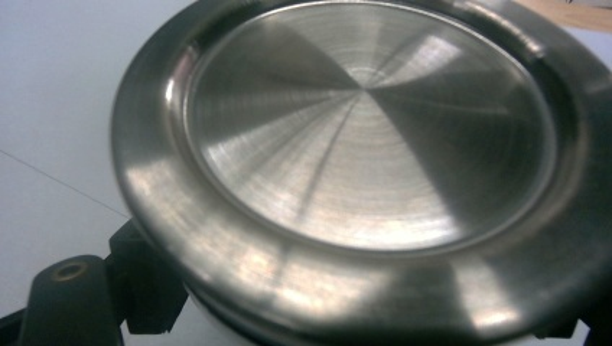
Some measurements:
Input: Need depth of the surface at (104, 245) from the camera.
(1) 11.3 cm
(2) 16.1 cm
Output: 2
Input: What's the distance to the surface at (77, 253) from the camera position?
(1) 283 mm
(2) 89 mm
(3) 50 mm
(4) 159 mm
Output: 4
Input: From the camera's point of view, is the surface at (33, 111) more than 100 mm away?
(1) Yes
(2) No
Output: 1
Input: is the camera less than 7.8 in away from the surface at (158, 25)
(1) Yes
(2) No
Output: 2
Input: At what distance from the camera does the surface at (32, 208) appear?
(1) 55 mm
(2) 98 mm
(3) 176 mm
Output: 3
